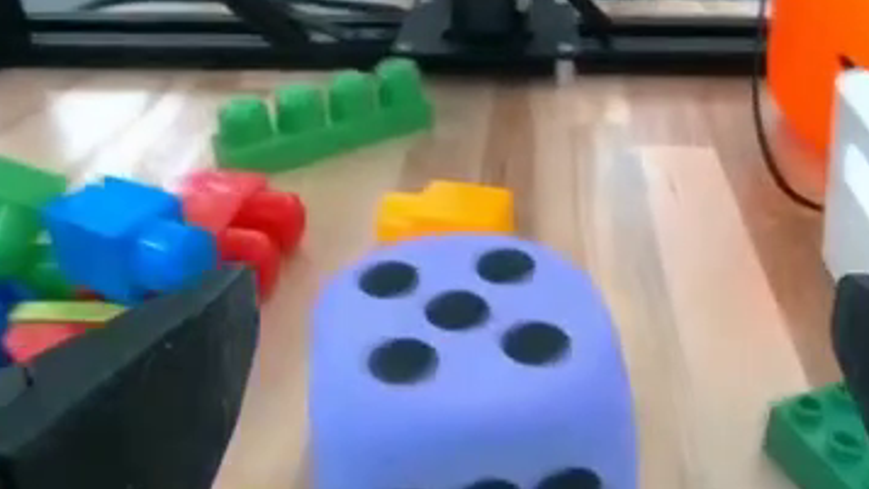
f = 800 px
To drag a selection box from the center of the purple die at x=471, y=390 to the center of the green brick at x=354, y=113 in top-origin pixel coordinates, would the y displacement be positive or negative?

Negative

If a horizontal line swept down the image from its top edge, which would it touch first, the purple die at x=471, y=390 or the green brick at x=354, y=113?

The green brick

